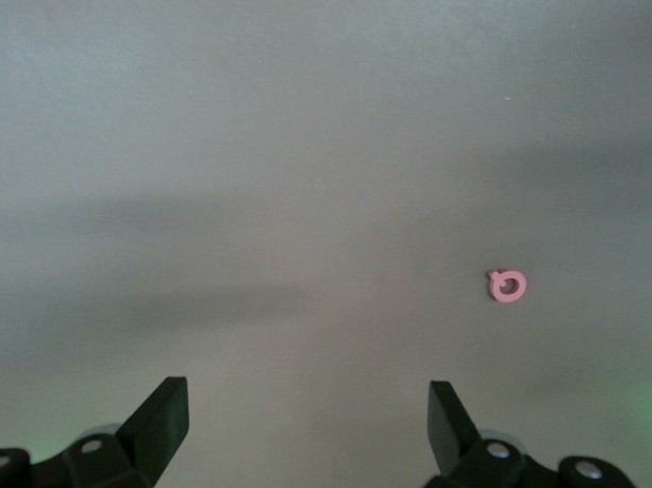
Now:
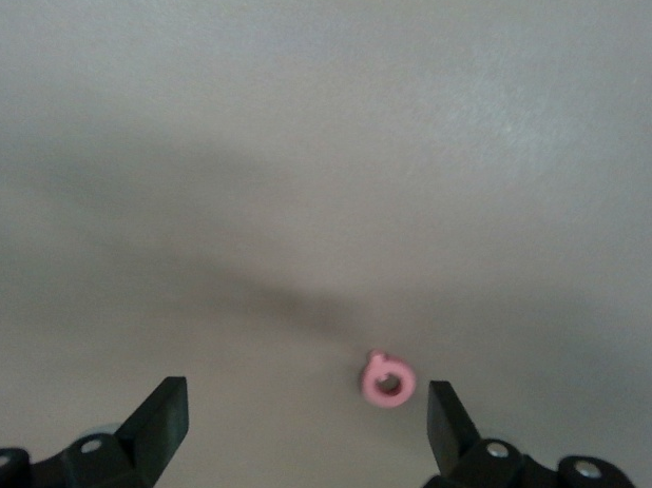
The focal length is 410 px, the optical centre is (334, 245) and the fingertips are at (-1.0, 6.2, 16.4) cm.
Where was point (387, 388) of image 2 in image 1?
[509, 289]
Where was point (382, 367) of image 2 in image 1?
[500, 278]
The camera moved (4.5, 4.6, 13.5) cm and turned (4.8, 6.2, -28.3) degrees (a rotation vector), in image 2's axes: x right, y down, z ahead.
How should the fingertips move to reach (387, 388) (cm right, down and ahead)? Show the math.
In image 1: (509, 289)
Lens distortion: small
With the camera's turn undone = (509, 289) rotated by (-4.8, -6.2, 28.3) degrees = (415, 387)
Parallax in x = 415 - 387 = 28 px
Pixels from centre = 415 - 334 = 81 px
Depth = (focal length × move right - pixels from centre × move ahead) / parallax = (410 × 4.5 - 81 × 13.5) / 28 = (1845 - 1093.5) / 28 = 751.5 / 28 = 26.8 cm
Right of the camera = (x - centre x) × depth / focal length = (387 - 334) × 26.8 / 410 = 3.5 cm
Down from the camera = (y - centre y) × depth / focal length = (388 - 245) × 26.8 / 410 = 9.3 cm
From the fingertips = (right, down, depth) - fingertips = (3.5, 9.3, 26.8) - (-1.0, 6.2, 16.4) = (4.5, 3.1, 10.4) cm
Between the fingers? no
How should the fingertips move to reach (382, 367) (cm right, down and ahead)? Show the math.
In image 1: (500, 278)
Lens distortion: small
With the camera's turn undone = (500, 278) rotated by (-4.8, -6.2, 28.3) degrees = (412, 373)
Parallax in x = 412 - 382 = 30 px
Pixels from centre = 412 - 334 = 78 px
Depth = (focal length × move right - pixels from centre × move ahead) / parallax = (410 × 4.5 - 78 × 13.5) / 30 = (1845 - 1053) / 30 = 792 / 30 = 26.4 cm
Right of the camera = (x - centre x) × depth / focal length = (382 - 334) × 26.4 / 410 = 3.1 cm
Down from the camera = (y - centre y) × depth / focal length = (367 - 245) × 26.4 / 410 = 7.9 cm
From the fingertips = (right, down, depth) - fingertips = (3.1, 7.9, 26.4) - (-1.0, 6.2, 16.4) = (4.1, 1.7, 10.0) cm
Between the fingers? no
